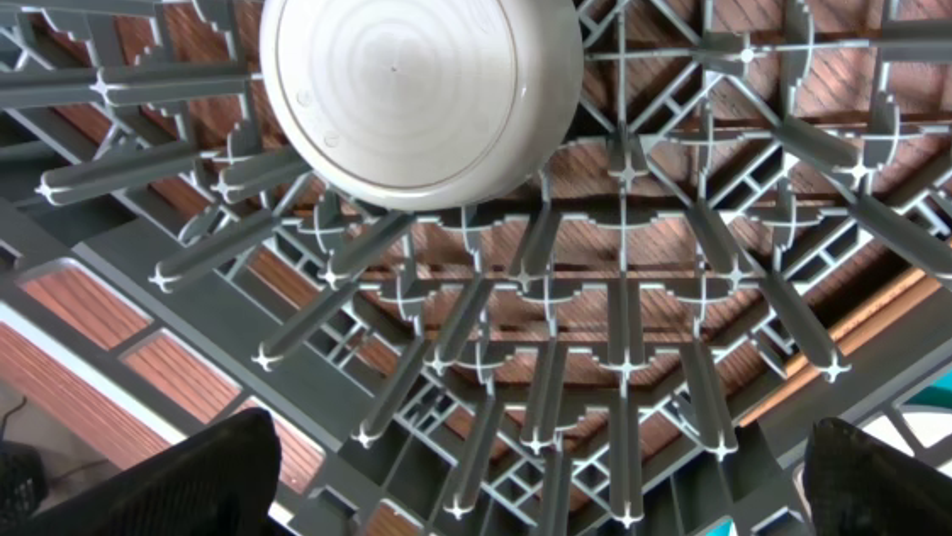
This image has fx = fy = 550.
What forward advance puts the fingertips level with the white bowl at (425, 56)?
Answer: around 11.3 centimetres
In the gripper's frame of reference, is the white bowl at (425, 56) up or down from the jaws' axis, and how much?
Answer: 4.9 centimetres up
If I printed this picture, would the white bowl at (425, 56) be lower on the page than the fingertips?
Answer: no
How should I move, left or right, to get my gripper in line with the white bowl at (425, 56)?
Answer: left
